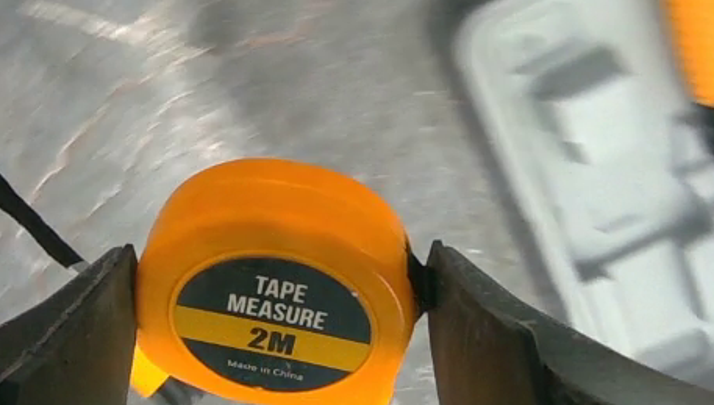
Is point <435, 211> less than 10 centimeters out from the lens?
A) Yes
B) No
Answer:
B
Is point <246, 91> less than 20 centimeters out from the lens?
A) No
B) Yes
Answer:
A
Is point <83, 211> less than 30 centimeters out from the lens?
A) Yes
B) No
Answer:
A
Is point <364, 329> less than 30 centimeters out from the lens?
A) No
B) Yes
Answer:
B
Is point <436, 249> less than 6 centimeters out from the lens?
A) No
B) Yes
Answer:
A
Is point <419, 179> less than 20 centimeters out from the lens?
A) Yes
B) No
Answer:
B
